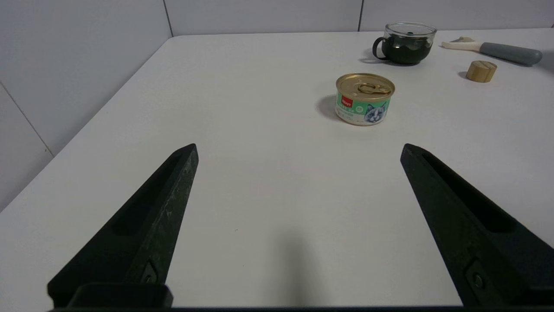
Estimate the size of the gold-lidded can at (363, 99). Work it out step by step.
Physical span ≈ 5.9 cm
Endpoints: (336, 98), (389, 100)
Apparent span = √((389 - 336)² + (100 - 98)²) = 53 px
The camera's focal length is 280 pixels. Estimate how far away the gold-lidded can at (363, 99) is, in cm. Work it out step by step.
Depth = focal length · physical span / apparent span = 280 · 5.9 / 53 = 31.2 cm
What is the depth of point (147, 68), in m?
0.476
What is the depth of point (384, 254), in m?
0.206
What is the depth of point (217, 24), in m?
0.605
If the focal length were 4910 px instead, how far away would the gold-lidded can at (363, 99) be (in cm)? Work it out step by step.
Depth = focal length · physical span / apparent span = 4910 · 5.9 / 53 = 546.6 cm
